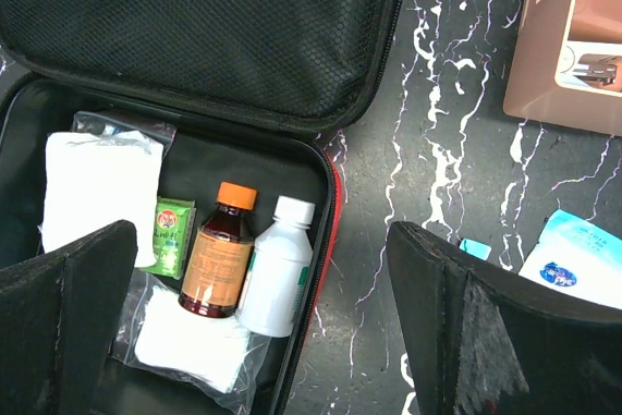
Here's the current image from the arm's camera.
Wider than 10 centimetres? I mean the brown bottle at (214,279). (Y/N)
N.
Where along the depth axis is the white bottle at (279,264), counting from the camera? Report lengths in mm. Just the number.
308
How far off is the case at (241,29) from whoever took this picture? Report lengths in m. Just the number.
0.241
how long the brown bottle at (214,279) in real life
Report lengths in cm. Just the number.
9.8
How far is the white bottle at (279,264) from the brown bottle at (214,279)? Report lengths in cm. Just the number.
5.0
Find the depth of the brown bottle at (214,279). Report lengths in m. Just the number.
0.313
